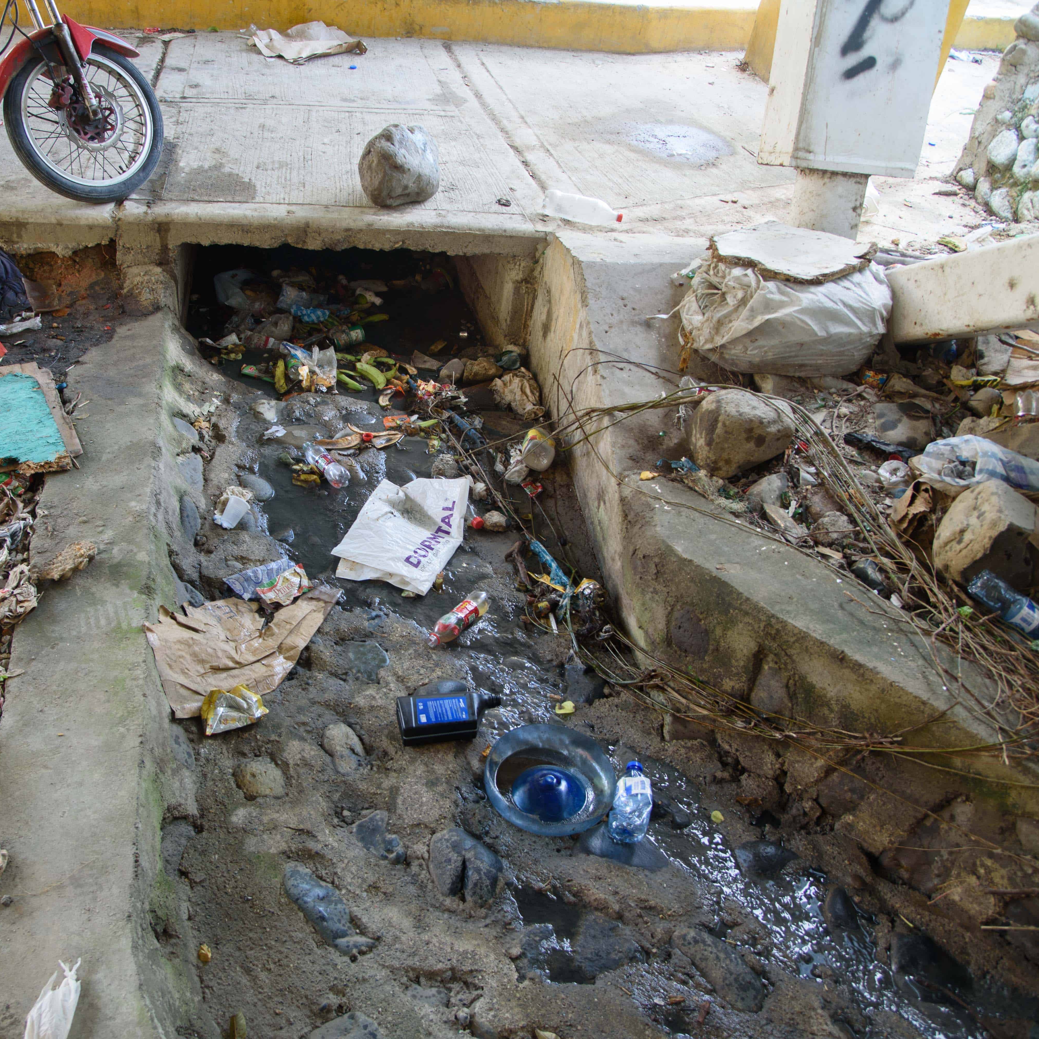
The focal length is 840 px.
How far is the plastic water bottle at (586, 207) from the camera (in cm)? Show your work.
Edge pixels: (542, 200), (621, 219)
True size ≈ 39.3 cm
Size in the image = √((621 - 542)² + (219 - 200)²) = 81 px
Depth = focal length × true size / size in the image = 840 × 39.3 / 81 = 407.6 cm
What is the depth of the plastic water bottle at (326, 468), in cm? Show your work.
Edge pixels: (303, 444), (347, 485)
True size ≈ 25.8 cm
Size in the image = √((347 - 303)² + (485 - 444)²) = 60 px
Depth = focal length × true size / size in the image = 840 × 25.8 / 60 = 361.2 cm
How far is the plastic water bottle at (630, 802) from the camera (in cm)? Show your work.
Edge pixels: (640, 763), (618, 843)
True size ≈ 24.4 cm
Size in the image = √((640 - 618)² + (843 - 763)²) = 83 px
Depth = focal length × true size / size in the image = 840 × 24.4 / 83 = 246.9 cm
